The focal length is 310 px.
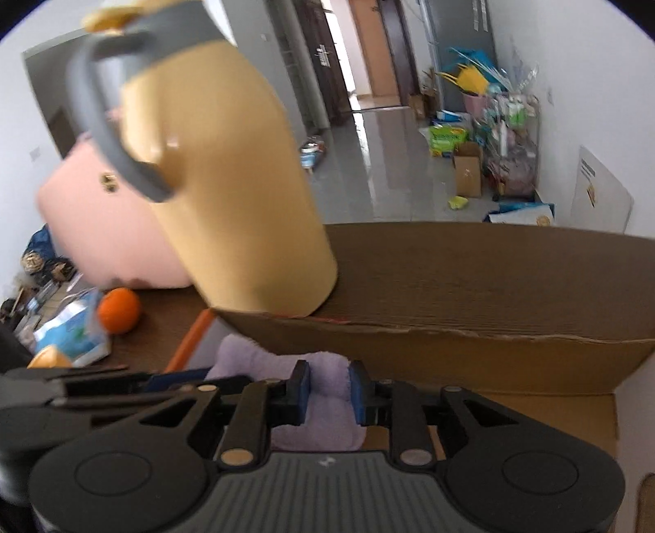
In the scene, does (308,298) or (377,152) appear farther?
(377,152)

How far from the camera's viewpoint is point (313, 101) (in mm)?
3081

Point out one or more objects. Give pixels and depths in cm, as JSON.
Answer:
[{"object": "cardboard box", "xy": [471, 353], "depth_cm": 16.8}]

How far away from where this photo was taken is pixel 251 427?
0.073m

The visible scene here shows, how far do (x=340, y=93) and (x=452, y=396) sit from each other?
4310mm

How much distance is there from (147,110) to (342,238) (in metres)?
0.271

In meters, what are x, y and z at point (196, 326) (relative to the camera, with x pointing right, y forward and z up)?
(-0.101, 0.218, -0.025)

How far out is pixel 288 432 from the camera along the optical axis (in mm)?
141

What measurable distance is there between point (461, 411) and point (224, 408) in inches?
2.90

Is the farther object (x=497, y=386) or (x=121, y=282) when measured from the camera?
(x=121, y=282)

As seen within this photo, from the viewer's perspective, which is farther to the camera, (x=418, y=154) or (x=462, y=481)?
(x=418, y=154)

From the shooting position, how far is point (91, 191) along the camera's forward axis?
0.253 m

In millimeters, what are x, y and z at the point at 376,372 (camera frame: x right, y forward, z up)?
(34, 209, -55)

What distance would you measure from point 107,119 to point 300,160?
0.158 m

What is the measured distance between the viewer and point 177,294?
384 mm

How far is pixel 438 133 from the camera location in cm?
203.6

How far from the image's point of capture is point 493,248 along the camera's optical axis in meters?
0.296

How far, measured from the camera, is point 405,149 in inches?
97.91
